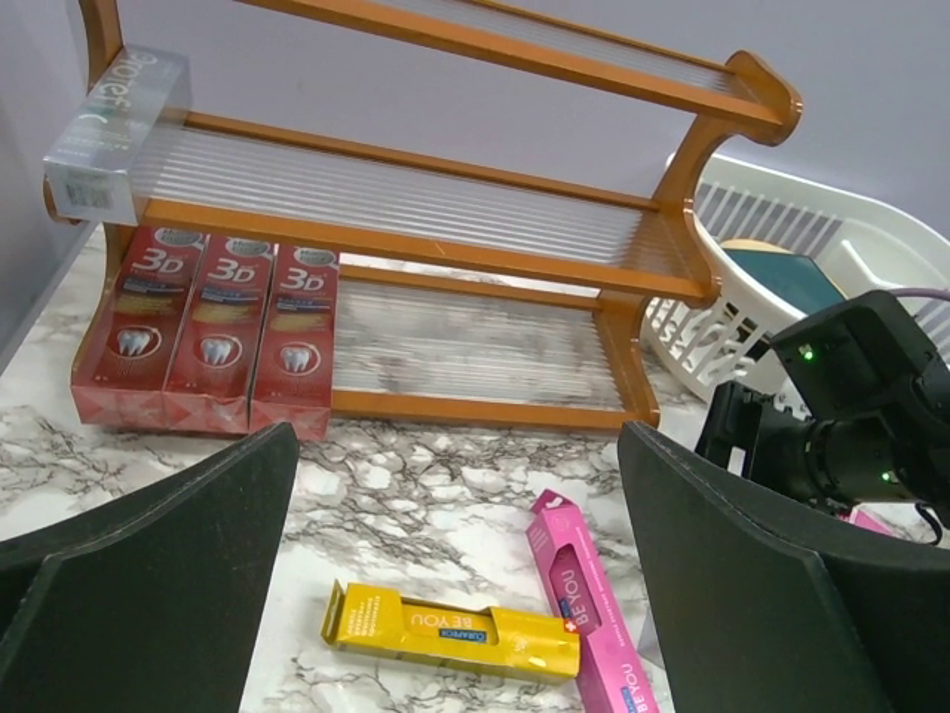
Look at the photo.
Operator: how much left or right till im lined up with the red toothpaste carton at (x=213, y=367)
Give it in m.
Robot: left 0.187
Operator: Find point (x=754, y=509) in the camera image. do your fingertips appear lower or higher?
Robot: Higher.
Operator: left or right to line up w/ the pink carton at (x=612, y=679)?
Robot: right
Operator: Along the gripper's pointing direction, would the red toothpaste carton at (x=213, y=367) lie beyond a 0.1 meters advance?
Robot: Yes.
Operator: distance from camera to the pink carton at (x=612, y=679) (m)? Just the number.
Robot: 0.375
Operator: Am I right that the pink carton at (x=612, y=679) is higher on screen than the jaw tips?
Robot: No.
